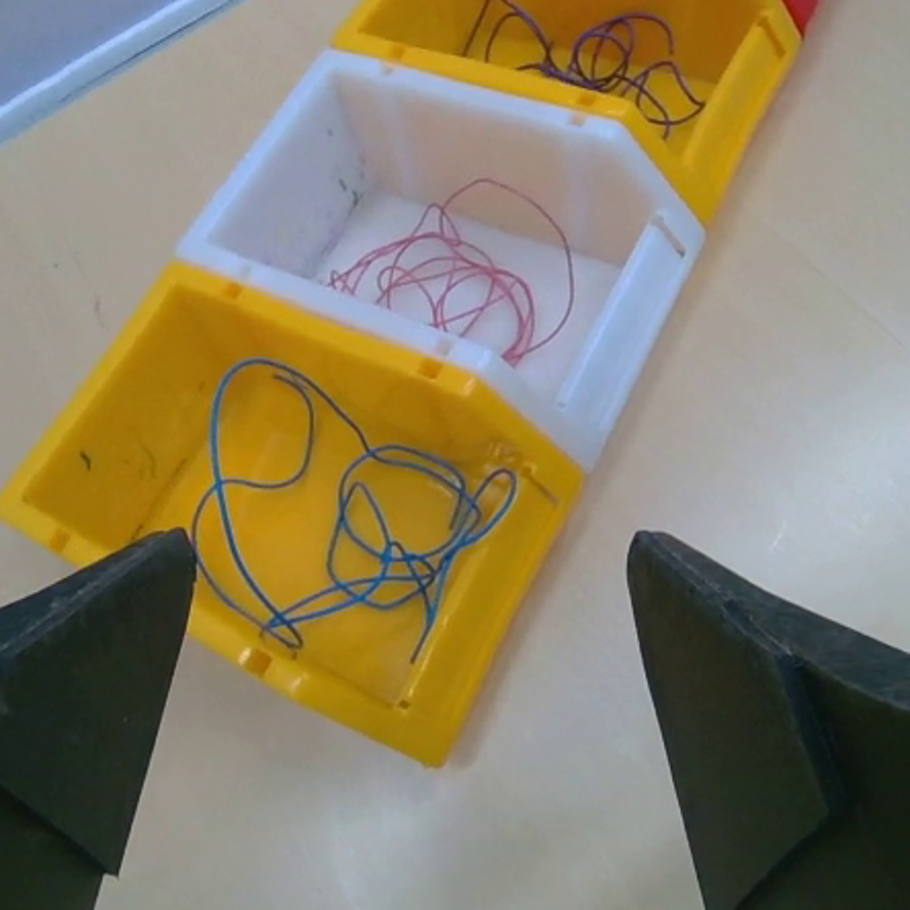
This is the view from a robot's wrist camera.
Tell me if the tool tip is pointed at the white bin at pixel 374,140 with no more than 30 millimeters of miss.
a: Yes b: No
b: No
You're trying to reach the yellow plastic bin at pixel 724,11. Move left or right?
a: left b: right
b: right
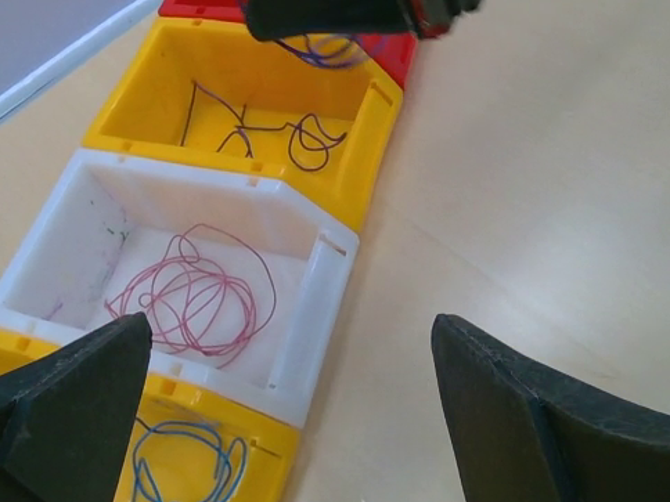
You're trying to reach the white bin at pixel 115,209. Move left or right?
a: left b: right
a: left
